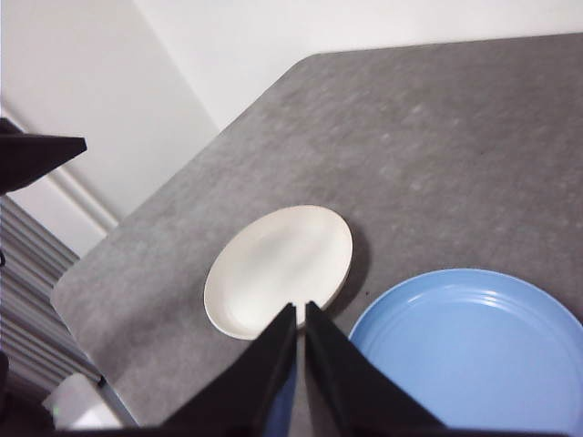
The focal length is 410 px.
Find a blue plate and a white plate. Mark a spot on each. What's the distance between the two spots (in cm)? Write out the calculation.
Blue plate: pixel (476, 343), depth ≈ 36.2 cm
White plate: pixel (290, 257), depth ≈ 52.9 cm
Gap across the image ≈ 17.7 cm
Depth gap = 52.9 - 36.2 = 16.7 cm
Distance = √(gap across the image² + depth gap²) = √(17.7² + 16.7²) = 24.3 cm
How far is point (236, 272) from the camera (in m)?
0.544
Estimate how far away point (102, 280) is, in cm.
68.7
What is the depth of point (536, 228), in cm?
41.8
